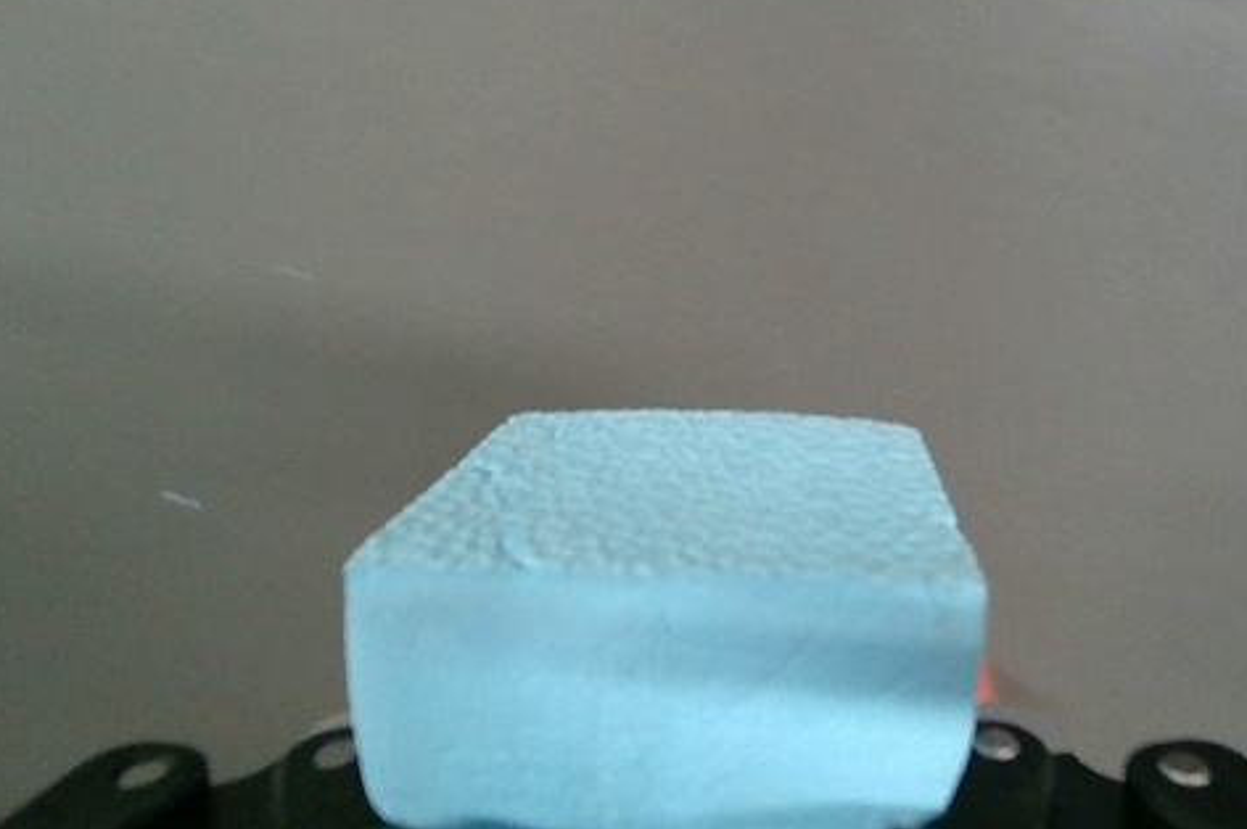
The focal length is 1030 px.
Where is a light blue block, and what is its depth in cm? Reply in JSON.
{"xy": [667, 645], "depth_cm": 9.6}
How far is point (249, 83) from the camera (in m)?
0.519
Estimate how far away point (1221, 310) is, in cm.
49.2
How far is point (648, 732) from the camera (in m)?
0.097
